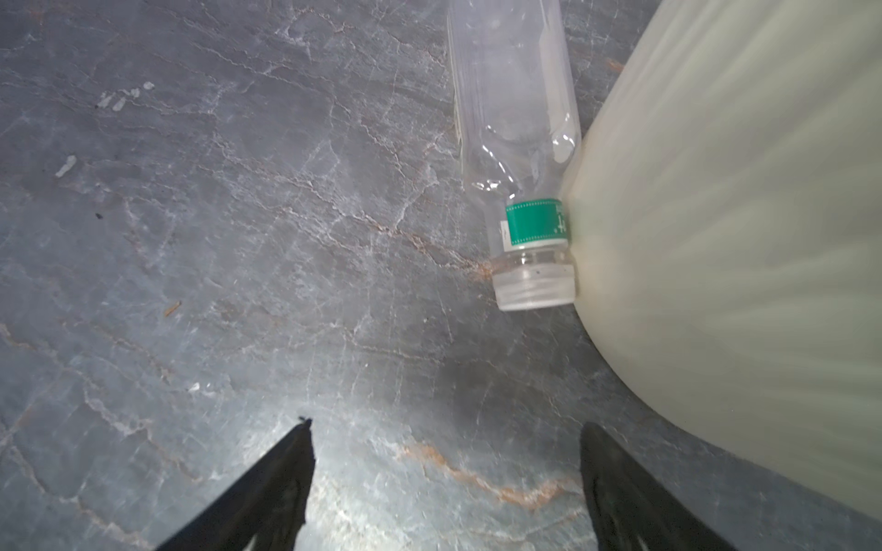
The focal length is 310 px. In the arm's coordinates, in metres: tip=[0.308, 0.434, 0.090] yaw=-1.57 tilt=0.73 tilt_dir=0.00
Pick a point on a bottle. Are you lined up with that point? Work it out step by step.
Bottle: pixel (528, 125)
Going straight down, the gripper lands at: (442, 403)
Offset right in the picture ~ 0.042 m
Offset up in the picture ~ 0.125 m
Picture right, in the arm's axes = (cos(yaw), sin(yaw)) = (cos(-1.57), sin(-1.57)) = (0.001, -1.000)
Picture up, in the arm's axes = (-sin(yaw), cos(yaw)) = (1.000, 0.001)
Move = offset right * picture right + offset up * picture up = 0.042 * (0.001, -1.000) + 0.125 * (1.000, 0.001) = (0.125, -0.042) m
Goal = tip + move = (0.308, 0.434) + (0.125, -0.042) = (0.433, 0.392) m
Length of the move = sqrt(0.125**2 + (-0.042)**2) = 0.132 m
Lined up (within 0.02 m)? 0.132 >= 0.02, so no
